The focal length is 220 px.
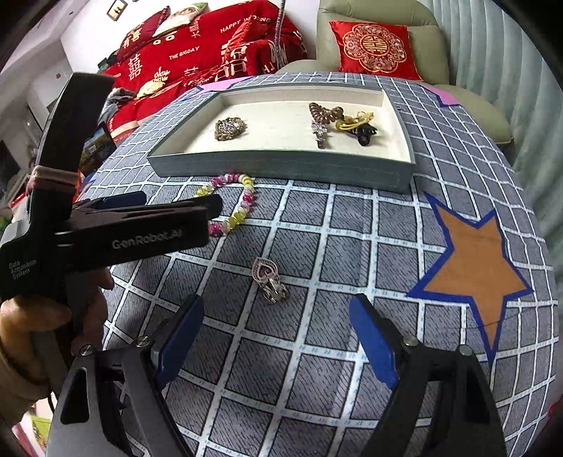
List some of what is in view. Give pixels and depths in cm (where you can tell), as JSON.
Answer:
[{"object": "silver heart-shaped clip", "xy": [269, 280], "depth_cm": 14.3}, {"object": "bracelet", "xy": [232, 204]}, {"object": "tray", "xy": [282, 169], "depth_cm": 18.9}]

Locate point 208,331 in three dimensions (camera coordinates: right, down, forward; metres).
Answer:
(-0.046, 0.062, 0.134)

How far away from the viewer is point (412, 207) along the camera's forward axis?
0.160 metres

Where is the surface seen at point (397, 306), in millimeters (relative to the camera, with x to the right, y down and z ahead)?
(80, 43, 121)

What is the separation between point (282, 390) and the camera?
0.106 m

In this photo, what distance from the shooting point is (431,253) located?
0.445 ft

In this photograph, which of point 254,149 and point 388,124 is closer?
point 254,149

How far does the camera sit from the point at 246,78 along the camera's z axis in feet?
1.525

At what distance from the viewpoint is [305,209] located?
0.177 meters

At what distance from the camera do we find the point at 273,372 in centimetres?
11.4

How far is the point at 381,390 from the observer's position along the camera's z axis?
9.4 cm

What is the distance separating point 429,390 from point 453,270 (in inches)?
3.55

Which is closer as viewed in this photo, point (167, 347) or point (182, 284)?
point (167, 347)

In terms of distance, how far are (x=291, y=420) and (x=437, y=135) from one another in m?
0.362

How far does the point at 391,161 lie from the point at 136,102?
179.5 cm

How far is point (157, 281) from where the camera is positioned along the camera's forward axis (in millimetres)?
162

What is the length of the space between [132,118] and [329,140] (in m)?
1.570

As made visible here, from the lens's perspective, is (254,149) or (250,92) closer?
(254,149)
